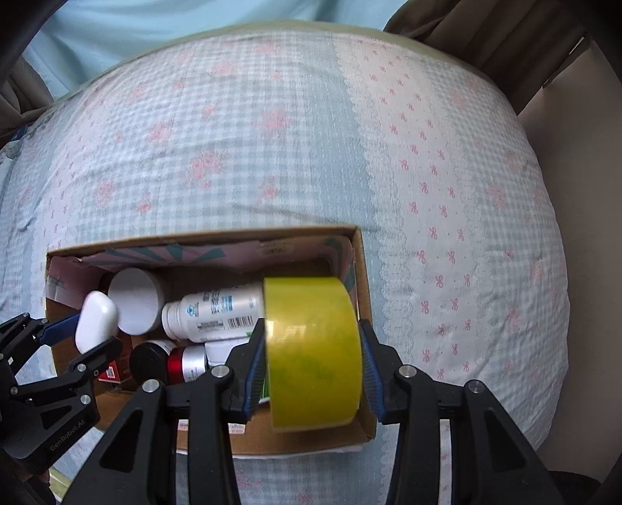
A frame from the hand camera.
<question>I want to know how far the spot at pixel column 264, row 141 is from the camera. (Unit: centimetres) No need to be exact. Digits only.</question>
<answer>26</answer>
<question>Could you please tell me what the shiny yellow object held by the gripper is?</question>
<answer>A roll of tape.</answer>
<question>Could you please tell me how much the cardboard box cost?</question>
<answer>Sorry, the photo can't show that.</answer>
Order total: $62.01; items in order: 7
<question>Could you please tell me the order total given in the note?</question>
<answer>The order total is $62.01.</answer>
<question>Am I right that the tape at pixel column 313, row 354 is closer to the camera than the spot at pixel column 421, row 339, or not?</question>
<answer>Yes</answer>
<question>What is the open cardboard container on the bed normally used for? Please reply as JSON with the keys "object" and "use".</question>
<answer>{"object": "cardboard box", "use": "storing or carrying items"}</answer>
